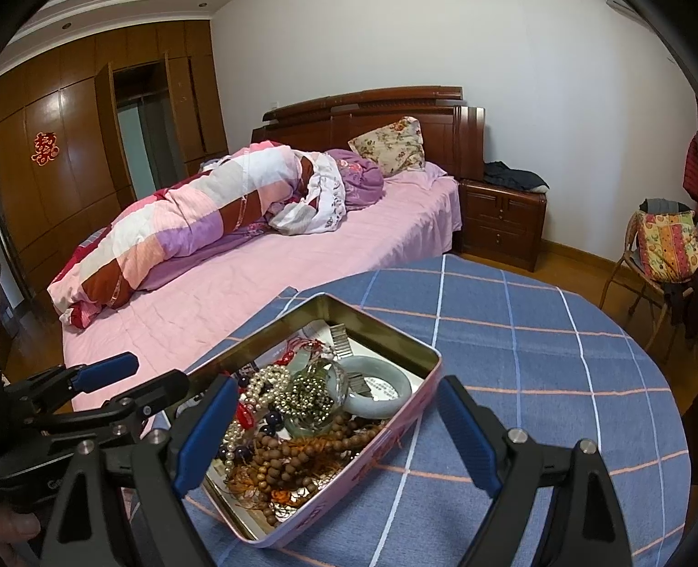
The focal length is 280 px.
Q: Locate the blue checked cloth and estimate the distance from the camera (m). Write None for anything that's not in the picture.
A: (548, 347), 0.245 metres
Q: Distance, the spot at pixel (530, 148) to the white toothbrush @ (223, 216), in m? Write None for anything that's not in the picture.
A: None
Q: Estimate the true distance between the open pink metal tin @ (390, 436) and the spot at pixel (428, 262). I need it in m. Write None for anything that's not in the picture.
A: roughly 0.282 metres
